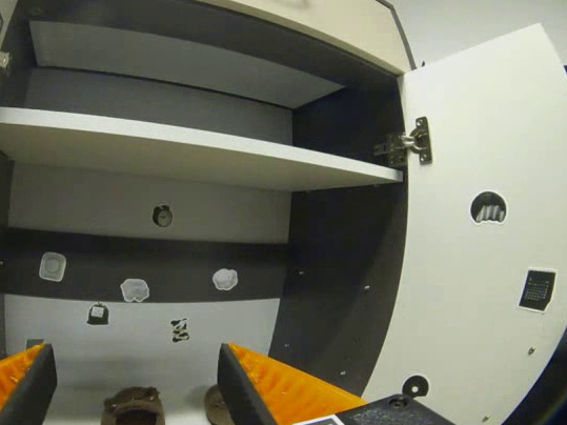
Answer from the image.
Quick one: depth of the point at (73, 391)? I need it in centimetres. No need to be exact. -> 42cm
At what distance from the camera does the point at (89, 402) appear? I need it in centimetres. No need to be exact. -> 41cm
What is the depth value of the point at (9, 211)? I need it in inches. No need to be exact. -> 14in
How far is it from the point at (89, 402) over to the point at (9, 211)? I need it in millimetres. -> 387mm
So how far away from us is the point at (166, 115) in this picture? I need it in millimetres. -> 518mm
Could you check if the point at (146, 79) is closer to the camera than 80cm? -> yes
